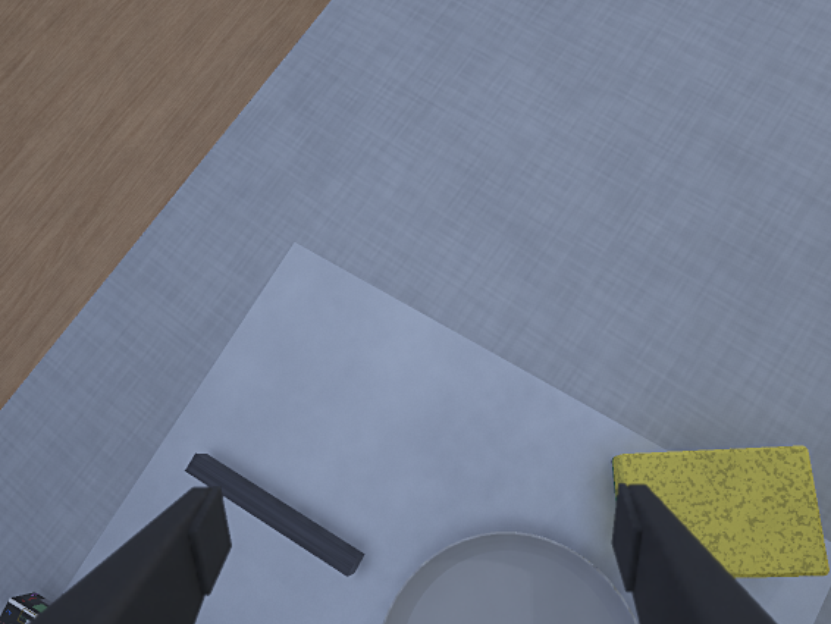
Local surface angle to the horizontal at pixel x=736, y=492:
0°
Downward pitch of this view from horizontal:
71°
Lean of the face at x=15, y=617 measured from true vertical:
90°
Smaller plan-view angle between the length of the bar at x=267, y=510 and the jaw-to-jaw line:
29°
